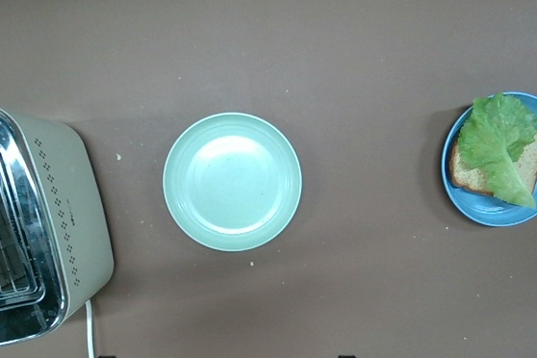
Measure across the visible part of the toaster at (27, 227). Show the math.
Actual span ~ 24.1 cm
Endpoints: (27, 115), (27, 339)
Apparent span = 339 - 115 = 224 px
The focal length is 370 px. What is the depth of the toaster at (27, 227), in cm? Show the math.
Distance = focal length * actual span / apparent span = 370 * 24.1 / 224 = 39.8 cm
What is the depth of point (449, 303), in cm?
60.3
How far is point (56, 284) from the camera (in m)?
0.389
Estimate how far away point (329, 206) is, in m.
0.571
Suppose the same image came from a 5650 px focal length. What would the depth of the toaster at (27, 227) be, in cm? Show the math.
Distance = focal length * actual span / apparent span = 5650 * 24.1 / 224 = 607.9 cm
